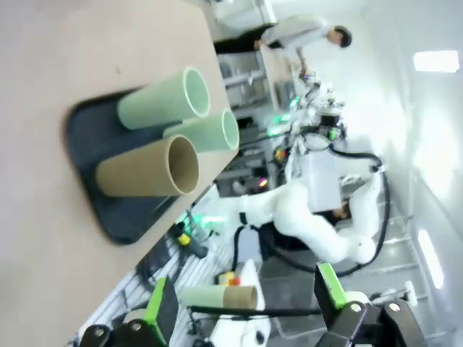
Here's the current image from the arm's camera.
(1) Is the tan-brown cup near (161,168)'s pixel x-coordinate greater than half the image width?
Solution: no
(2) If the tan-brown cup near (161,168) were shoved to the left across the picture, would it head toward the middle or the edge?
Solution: the edge
